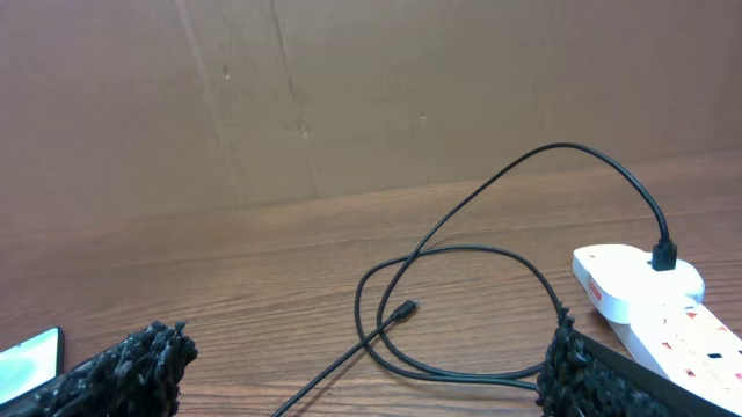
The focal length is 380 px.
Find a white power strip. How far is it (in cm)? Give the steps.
Location: (681, 343)
Endpoints: (631, 353), (702, 300)
Size in the image = √((702 − 631)² + (353 − 300)²) = 89 px
Physical size ≈ 6.3 cm
Distance from the camera = focal length × physical size / size in the image = 380 × 6.3 / 89 = 26.9 cm
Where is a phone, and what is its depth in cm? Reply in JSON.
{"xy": [31, 359], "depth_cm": 38.4}
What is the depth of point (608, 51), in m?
0.51
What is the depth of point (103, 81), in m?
0.61
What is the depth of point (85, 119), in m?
0.64
